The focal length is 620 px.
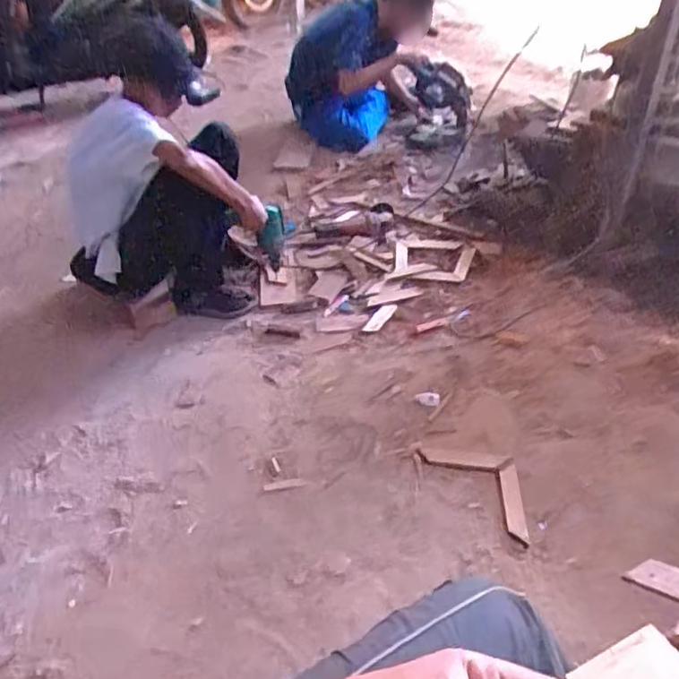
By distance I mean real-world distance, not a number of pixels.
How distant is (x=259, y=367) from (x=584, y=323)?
87.6 cm

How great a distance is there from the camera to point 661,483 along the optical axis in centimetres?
127.8

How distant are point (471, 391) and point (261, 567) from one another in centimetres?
65.3

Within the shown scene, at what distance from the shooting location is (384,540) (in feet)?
3.988

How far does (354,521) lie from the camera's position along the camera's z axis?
125.8cm

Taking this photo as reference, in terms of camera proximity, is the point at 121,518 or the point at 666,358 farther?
the point at 666,358

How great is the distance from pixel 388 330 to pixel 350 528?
0.619 metres

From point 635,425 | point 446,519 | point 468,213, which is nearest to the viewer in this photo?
point 446,519

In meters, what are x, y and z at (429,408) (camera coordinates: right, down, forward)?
(0.214, 0.163, 1.470)

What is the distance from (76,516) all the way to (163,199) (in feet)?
3.003

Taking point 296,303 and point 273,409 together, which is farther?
point 296,303

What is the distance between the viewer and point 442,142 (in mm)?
2424

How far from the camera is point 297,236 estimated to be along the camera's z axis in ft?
6.879

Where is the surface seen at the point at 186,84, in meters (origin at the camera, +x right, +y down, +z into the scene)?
(-0.409, -0.683, 1.662)

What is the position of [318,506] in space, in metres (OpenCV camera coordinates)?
(-0.044, 0.351, 1.302)

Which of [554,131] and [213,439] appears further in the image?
[554,131]

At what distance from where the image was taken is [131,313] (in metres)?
1.929

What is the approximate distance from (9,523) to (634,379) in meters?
1.451

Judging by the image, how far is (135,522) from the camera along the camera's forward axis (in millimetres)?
1280

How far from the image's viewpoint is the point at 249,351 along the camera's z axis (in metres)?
1.697

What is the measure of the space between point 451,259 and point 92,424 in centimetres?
111.8

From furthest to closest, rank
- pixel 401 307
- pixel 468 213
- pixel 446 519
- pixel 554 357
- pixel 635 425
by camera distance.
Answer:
pixel 468 213
pixel 401 307
pixel 554 357
pixel 635 425
pixel 446 519

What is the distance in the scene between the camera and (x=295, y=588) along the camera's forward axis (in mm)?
1160
